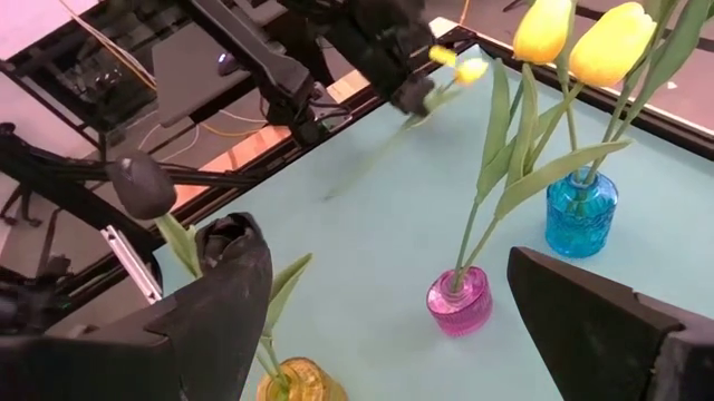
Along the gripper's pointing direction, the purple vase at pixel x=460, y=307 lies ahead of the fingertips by 20 cm.
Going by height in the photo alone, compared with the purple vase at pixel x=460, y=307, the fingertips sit higher.
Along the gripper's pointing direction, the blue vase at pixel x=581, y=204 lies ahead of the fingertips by 24 cm.
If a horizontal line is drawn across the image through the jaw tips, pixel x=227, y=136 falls above it.
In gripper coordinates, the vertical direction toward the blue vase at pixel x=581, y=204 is down.
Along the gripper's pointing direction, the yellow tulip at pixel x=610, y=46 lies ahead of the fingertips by 13 cm.
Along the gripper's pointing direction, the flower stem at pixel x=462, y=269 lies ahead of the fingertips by 21 cm.
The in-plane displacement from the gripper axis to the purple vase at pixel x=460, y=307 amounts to 8 cm to the right and 17 cm down.
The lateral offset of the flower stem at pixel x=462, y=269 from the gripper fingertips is 8 cm to the right.
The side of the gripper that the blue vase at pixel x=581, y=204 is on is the right.
